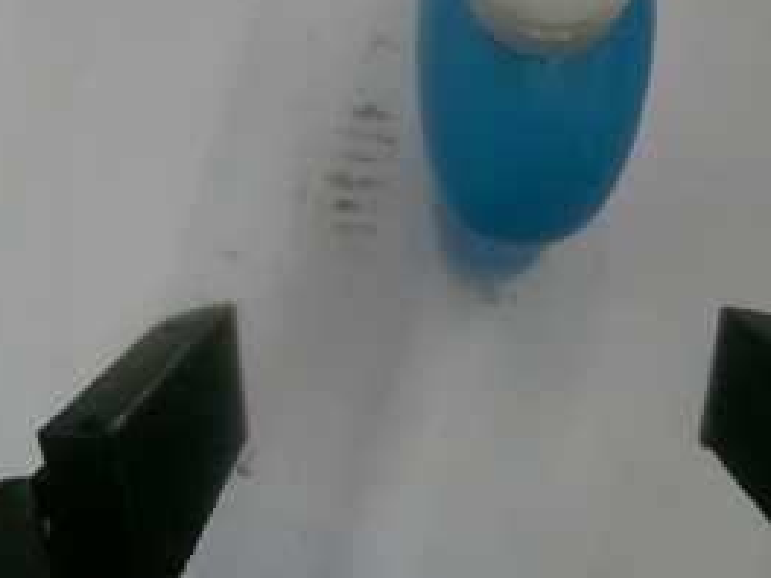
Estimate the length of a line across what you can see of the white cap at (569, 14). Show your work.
Actual size: about 2.5 cm
Edge pixels: (477, 14), (620, 14)
Size in pixels = 620 - 477 = 143 px
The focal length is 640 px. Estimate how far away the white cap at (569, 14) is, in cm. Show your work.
Depth = focal length * actual size / size in pixels = 640 * 2.5 / 143 = 11.2 cm
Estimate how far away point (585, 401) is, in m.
0.296
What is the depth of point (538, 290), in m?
0.296
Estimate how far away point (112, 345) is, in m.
0.306
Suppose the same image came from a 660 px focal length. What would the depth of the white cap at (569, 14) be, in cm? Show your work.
Depth = focal length * actual size / size in pixels = 660 * 2.5 / 143 = 11.5 cm
